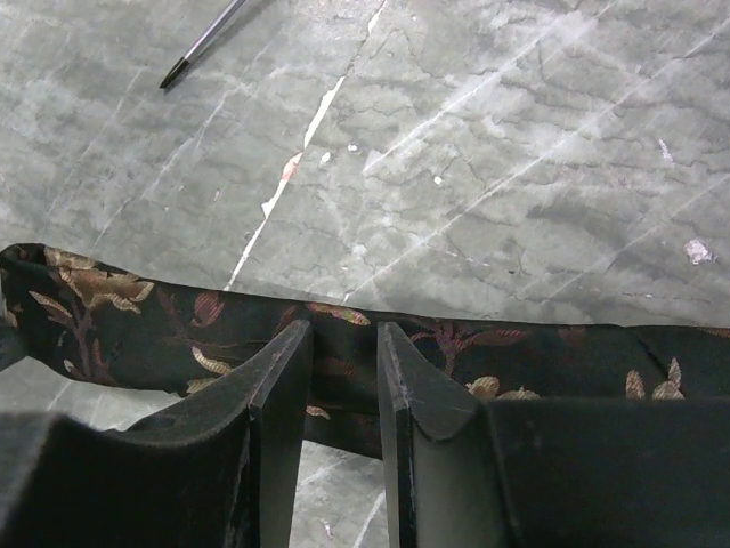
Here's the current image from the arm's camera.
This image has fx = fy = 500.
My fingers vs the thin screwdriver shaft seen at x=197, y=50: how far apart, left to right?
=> Left: 1.9 inches
